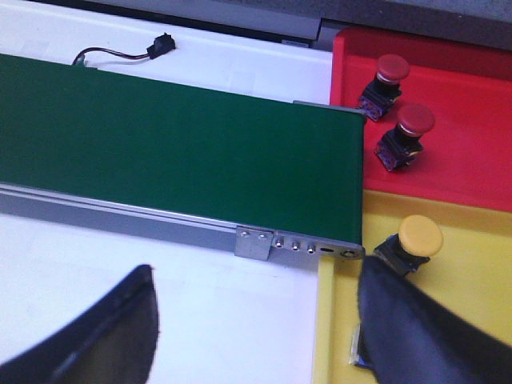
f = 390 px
[request] how far till the fingertips are even with the yellow tray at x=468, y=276
[reply] 24.6 cm
[request] Camera-to-red-capped button at x=417, y=119 range?
[reply] 40.2 cm
[request] Checking alignment with the red-capped button at x=417, y=119: does the arm go left or right?
[reply] right
[request] The yellow button at x=420, y=235 is how far from the camera?
[reply] 33.8 cm
[request] distance left right from fingers to the yellow button at x=420, y=235?
[reply] 13.8 cm right
